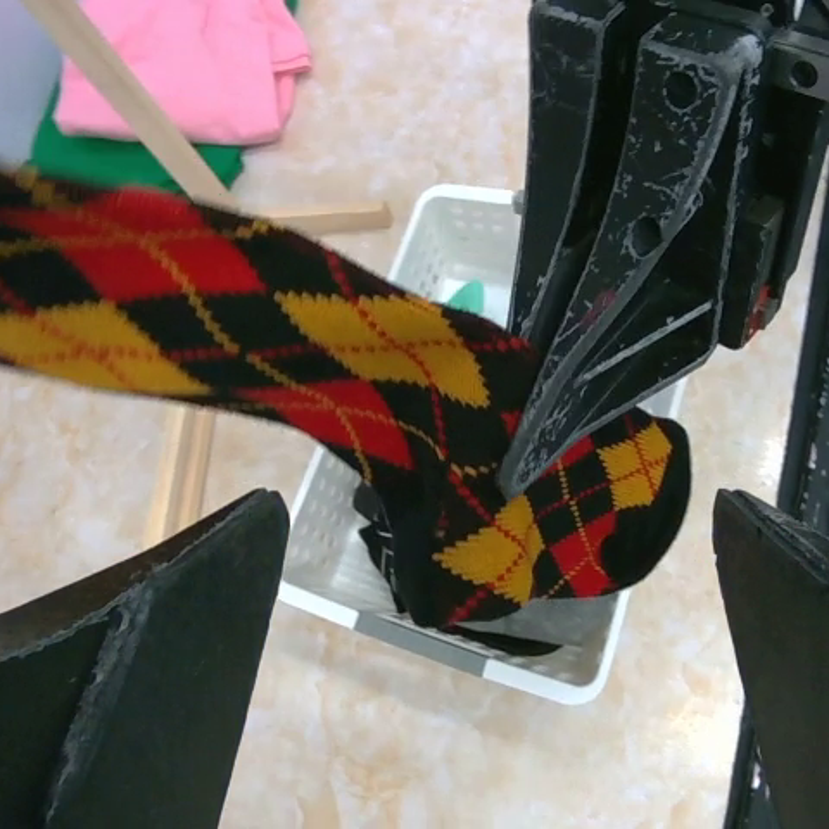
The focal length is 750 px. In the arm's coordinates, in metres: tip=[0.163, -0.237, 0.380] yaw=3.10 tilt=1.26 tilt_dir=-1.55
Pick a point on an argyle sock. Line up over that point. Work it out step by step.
Argyle sock: at (135, 292)
Spot straight below the gripper: (560, 597)
Error right in the picture ≈ -0.073 m
Error up in the picture ≈ 0.044 m
Picture right, in the arm's axes = (cos(yaw), sin(yaw)) = (cos(3.10), sin(3.10)) = (-0.999, 0.042)
Picture up, in the arm's axes = (-sin(yaw), cos(yaw)) = (-0.042, -0.999)
Move = error right · picture right + error up · picture up = -0.073 · (-0.999, 0.042) + 0.044 · (-0.042, -0.999) = (0.071, -0.047) m
New position = tip + move = (0.163, -0.237) + (0.071, -0.047) = (0.234, -0.284) m
Length of the move = √(0.071² + (-0.047)²) = 0.085 m
Lined up to begin with (within 0.02 m)? 0.085 ≥ 0.02, so no
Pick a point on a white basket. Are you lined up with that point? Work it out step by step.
White basket: at (460, 242)
Spot straight below the gripper: (560, 597)
Error right in the picture ≈ -0.088 m
Error up in the picture ≈ 0.289 m
Picture right, in the arm's axes = (cos(yaw), sin(yaw)) = (cos(3.10), sin(3.10)) = (-0.999, 0.042)
Picture up, in the arm's axes = (-sin(yaw), cos(yaw)) = (-0.042, -0.999)
Move = error right · picture right + error up · picture up = -0.088 · (-0.999, 0.042) + 0.289 · (-0.042, -0.999) = (0.076, -0.292) m
New position = tip + move = (0.163, -0.237) + (0.076, -0.292) = (0.239, -0.529) m
Length of the move = √(0.076² + (-0.292)²) = 0.302 m
Lined up (within 0.02 m)? 0.302 ≥ 0.02, so no
